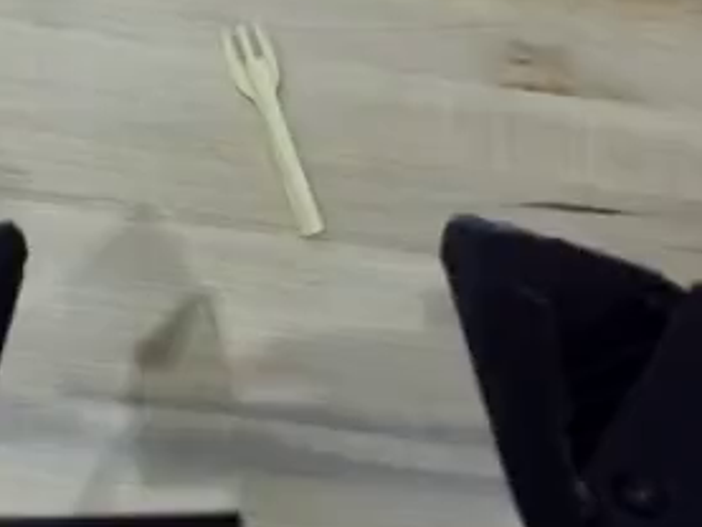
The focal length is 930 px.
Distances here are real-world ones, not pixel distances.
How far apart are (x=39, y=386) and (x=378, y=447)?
0.534ft

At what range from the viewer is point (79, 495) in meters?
0.428

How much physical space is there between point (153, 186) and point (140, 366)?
0.087 meters

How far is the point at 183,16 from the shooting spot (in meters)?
0.459

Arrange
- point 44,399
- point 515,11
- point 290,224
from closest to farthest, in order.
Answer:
point 44,399 → point 290,224 → point 515,11

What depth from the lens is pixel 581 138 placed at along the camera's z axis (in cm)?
48.7

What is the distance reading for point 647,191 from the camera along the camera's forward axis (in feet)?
1.607

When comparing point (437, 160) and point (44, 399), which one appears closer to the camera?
point (44, 399)

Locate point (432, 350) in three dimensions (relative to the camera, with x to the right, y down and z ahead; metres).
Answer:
(0.038, 0.042, 0.462)

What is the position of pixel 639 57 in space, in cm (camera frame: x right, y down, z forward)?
(14.8, -10.8, 49.7)

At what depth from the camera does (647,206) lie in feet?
1.604

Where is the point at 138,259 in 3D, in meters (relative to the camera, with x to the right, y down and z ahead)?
(-0.103, -0.001, 0.443)

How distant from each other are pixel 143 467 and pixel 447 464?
0.143 m

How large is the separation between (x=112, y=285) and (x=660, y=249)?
272 mm

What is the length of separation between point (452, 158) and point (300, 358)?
0.414 feet

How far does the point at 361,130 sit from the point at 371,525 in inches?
7.45

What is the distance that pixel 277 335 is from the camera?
451 millimetres

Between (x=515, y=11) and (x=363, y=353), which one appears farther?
(x=515, y=11)

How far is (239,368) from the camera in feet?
1.463

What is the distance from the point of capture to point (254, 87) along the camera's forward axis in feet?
1.498

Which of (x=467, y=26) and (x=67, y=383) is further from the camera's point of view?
(x=467, y=26)

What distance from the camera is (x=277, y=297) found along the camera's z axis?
1.484ft

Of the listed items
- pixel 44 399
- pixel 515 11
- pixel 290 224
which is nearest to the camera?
pixel 44 399
